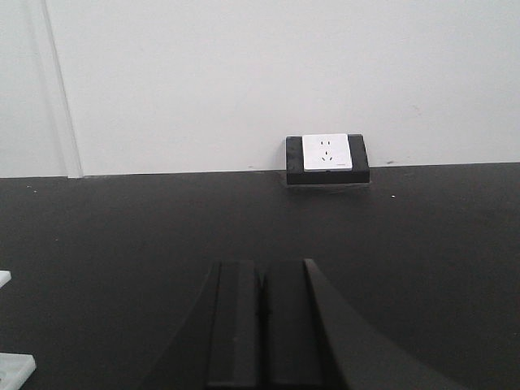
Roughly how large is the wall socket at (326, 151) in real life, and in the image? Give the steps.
Real size ≈ 8.3 cm
Edges: (303, 153), (349, 151)
Size in pixels = √((349 - 303)² + (153 - 151)²) = 46 px
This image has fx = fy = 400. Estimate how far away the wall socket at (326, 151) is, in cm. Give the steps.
Depth = focal length × real size / size in pixels = 400 × 8.3 / 46 = 72.2 cm
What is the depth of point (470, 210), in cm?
57.6
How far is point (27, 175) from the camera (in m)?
0.829
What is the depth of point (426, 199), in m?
0.621
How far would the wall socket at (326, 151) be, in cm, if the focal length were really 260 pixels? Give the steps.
Depth = focal length × real size / size in pixels = 260 × 8.3 / 46 = 46.9 cm
